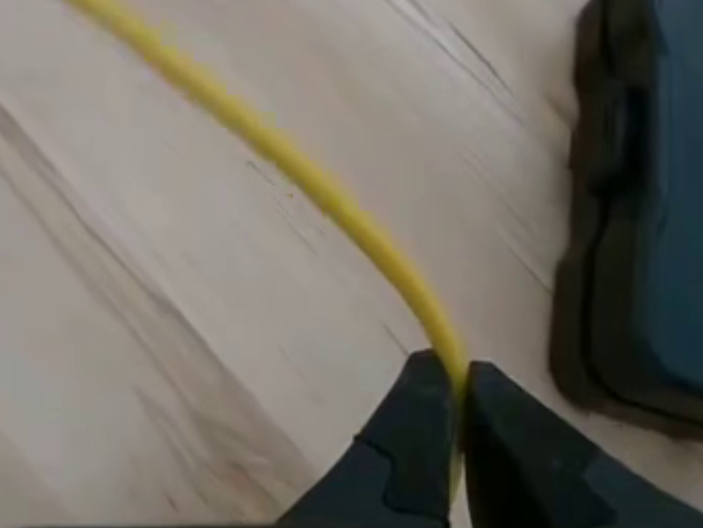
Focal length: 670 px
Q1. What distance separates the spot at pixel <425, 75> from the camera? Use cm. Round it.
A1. 22cm

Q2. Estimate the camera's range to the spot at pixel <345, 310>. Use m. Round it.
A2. 0.18m

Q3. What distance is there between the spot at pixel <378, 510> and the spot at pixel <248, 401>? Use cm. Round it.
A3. 11cm

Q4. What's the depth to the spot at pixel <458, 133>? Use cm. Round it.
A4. 21cm

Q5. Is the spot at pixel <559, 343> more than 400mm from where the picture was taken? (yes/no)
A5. no

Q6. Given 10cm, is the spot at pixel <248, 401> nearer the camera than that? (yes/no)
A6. no

